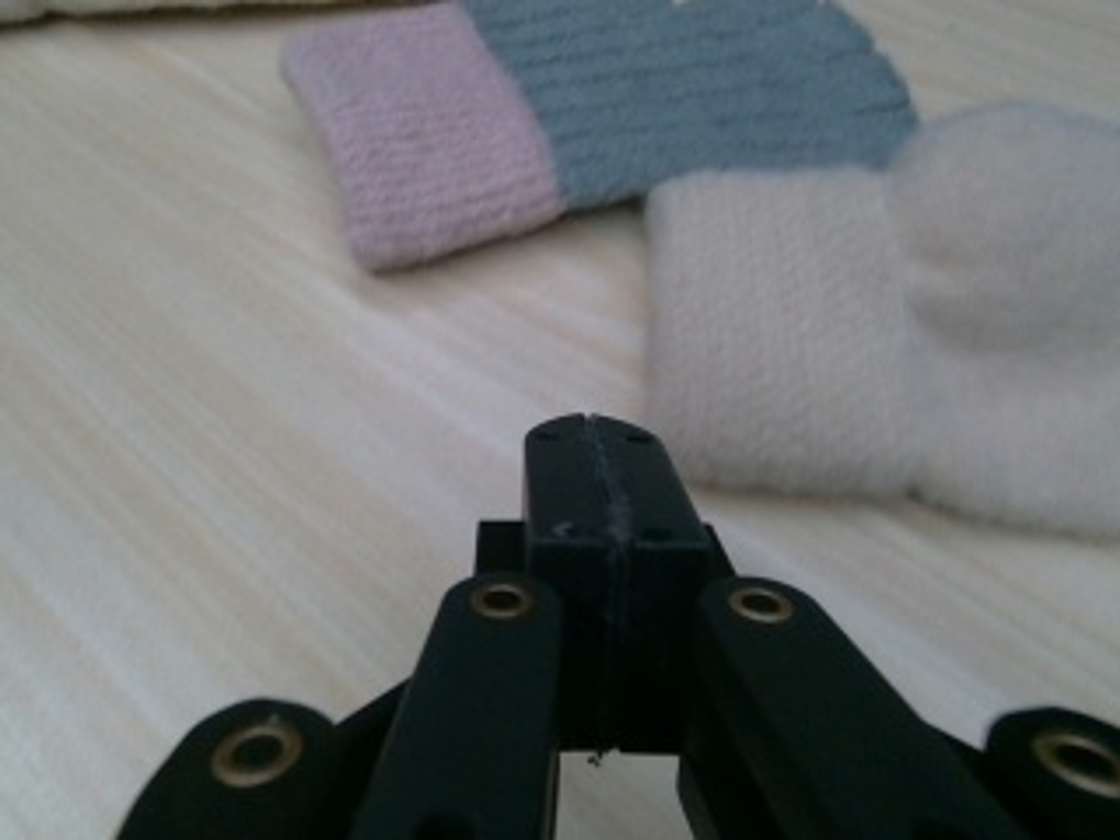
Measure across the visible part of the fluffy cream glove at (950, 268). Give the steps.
Physical span ≈ 8.3 cm
Edges: (950, 120), (950, 505)
Span in the image = 505 - 120 = 385 px
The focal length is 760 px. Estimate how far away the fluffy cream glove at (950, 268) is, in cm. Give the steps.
Depth = focal length × physical span / span in the image = 760 × 8.3 / 385 = 16.4 cm
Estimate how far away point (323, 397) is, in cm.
17.0
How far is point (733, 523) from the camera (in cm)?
15.3
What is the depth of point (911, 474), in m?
0.154
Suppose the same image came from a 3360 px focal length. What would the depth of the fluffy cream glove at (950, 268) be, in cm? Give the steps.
Depth = focal length × physical span / span in the image = 3360 × 8.3 / 385 = 72.4 cm
